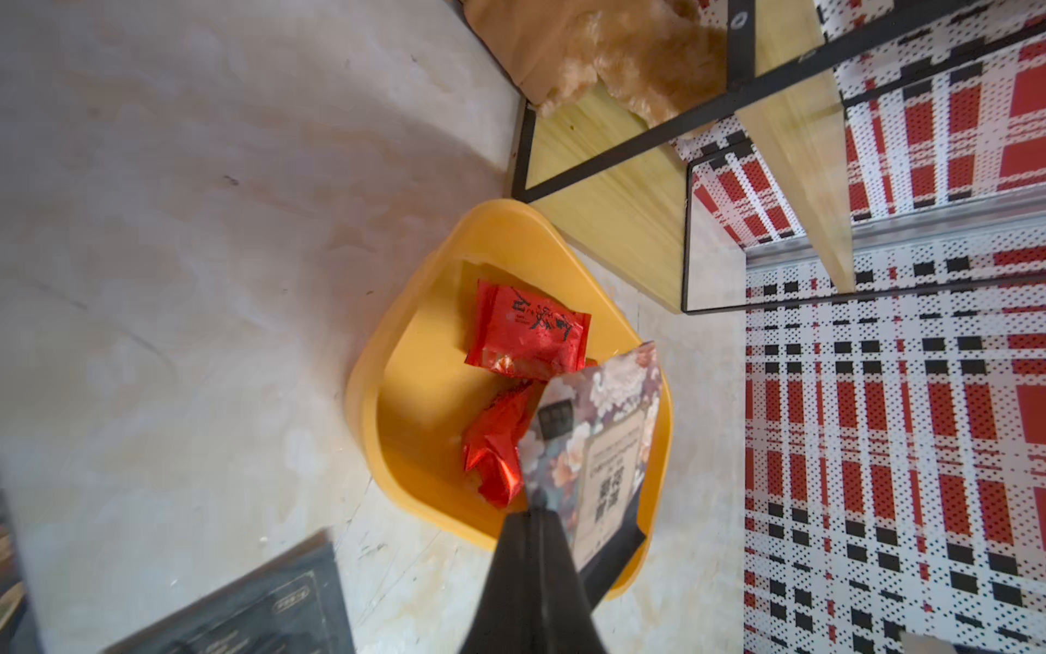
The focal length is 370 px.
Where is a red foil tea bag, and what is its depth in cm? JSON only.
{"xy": [531, 337], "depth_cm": 25.4}
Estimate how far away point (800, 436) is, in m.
0.613
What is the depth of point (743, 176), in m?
0.545
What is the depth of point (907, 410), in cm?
52.9
